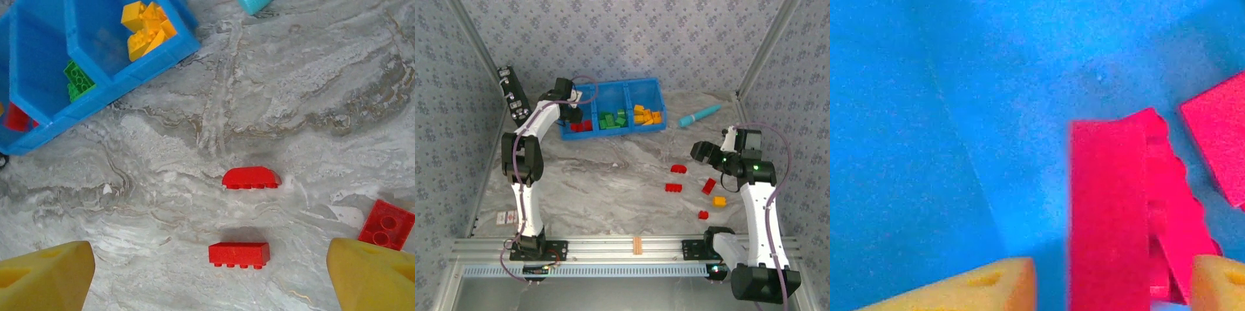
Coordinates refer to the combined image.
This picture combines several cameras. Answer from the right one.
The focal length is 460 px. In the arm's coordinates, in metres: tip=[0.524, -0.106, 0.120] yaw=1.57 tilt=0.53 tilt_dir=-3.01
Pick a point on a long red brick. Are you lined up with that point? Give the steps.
Long red brick: at (1108, 225)
Where the gripper would land: (1110, 281)
Offset right in the image ≈ 0.000 m
Offset up in the image ≈ 0.013 m
Image right, in the arm's axes = (cos(yaw), sin(yaw)) = (cos(1.57), sin(1.57)) = (0.001, 1.000)
Image up, in the arm's axes = (-sin(yaw), cos(yaw)) = (-1.000, 0.001)
Move = offset right × image right + offset up × image up = 0.000 × (0.001, 1.000) + 0.013 × (-1.000, 0.001) = (-0.013, 0.000) m
Goal = tip + move = (0.524, -0.106) + (-0.013, 0.000) = (0.511, -0.106) m
Distance to move = √((-0.013)² + 0.000²) = 0.013 m
Lined up (within 0.02 m)? 0.013 < 0.02, so yes
